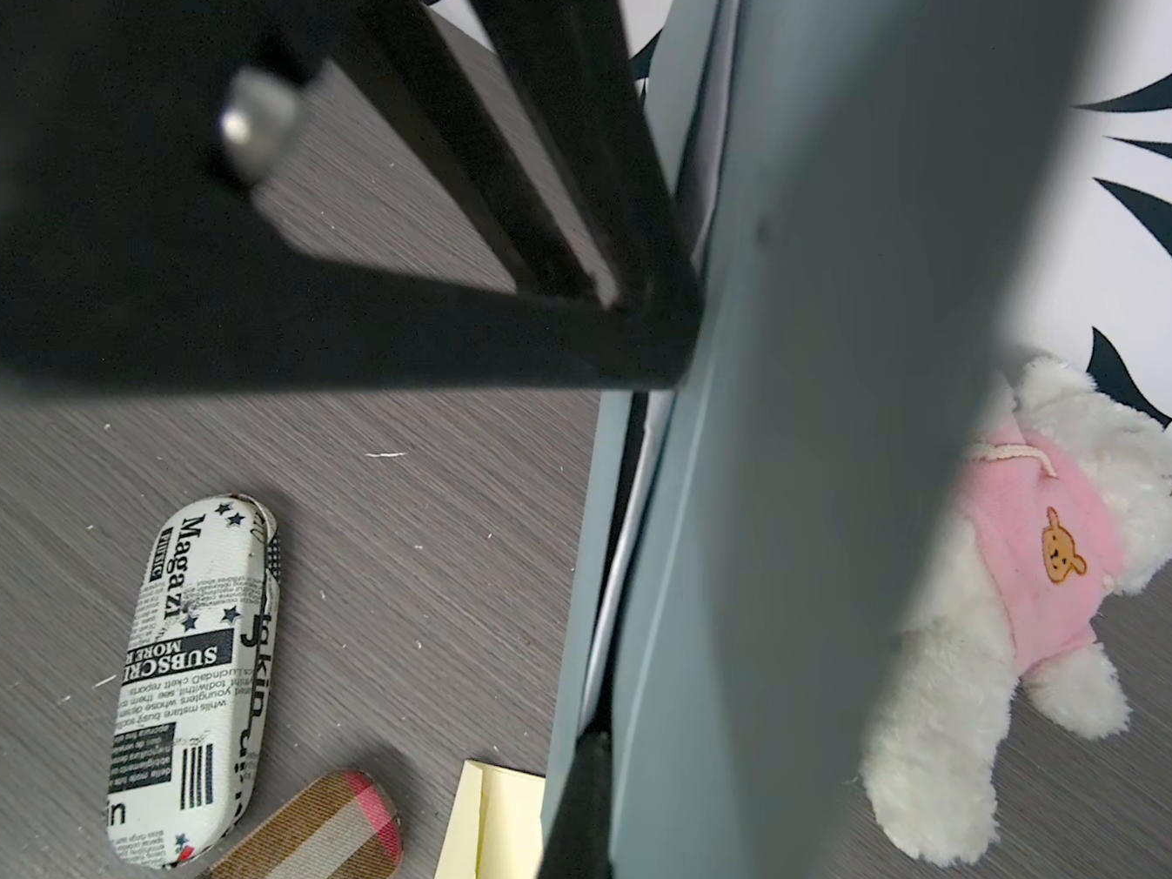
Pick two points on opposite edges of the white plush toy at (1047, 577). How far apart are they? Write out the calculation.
Physical span ≈ 27.5 cm
Edges: (951, 863), (1108, 399)
Span in the image = √((1108 − 951)² + (863 − 399)²) = 490 px
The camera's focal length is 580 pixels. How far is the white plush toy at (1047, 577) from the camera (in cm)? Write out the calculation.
Distance = focal length × physical span / span in the image = 580 × 27.5 / 490 = 32.6 cm
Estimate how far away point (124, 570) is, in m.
0.320
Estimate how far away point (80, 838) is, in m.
0.275
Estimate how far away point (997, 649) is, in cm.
31.0
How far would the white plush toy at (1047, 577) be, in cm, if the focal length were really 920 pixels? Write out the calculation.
Distance = focal length × physical span / span in the image = 920 × 27.5 / 490 = 51.6 cm
